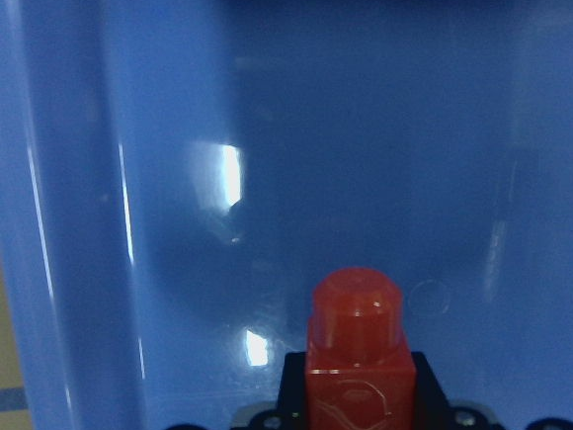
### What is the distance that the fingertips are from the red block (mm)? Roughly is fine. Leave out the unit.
36

